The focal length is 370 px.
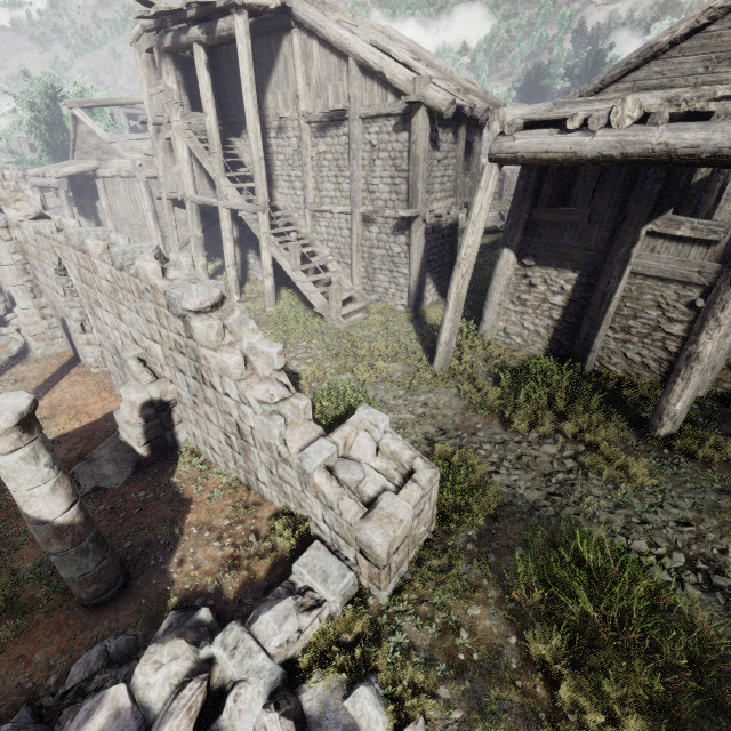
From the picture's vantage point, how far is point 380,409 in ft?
27.4

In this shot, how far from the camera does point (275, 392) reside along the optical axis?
534cm

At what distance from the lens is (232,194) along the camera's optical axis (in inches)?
533

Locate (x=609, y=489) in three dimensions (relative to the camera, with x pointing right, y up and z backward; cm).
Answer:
(378, -192, -567)

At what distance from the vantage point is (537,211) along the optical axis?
902cm

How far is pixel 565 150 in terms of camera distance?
6.49 metres

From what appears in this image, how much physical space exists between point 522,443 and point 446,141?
10.1m

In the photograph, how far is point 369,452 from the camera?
5.10 meters

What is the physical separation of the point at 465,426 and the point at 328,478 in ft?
13.7

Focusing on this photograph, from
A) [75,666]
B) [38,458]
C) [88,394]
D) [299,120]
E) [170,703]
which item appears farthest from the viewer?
[299,120]

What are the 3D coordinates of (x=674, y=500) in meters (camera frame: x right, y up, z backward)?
(4.49, -1.97, -5.31)

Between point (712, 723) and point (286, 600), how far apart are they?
13.2 feet

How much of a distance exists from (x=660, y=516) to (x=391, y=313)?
9.74 metres

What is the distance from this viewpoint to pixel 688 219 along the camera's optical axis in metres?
7.12

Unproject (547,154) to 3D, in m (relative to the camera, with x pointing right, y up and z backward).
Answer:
(3.35, 3.87, -6.71)

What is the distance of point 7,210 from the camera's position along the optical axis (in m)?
10.6

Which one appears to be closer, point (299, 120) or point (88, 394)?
point (88, 394)

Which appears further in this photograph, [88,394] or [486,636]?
[88,394]

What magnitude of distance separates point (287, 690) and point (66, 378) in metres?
11.6

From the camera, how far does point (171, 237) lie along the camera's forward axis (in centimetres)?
1742

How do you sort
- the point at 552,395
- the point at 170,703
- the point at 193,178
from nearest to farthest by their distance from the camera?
1. the point at 170,703
2. the point at 552,395
3. the point at 193,178

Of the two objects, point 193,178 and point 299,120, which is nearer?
point 299,120

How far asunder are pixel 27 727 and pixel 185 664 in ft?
4.98
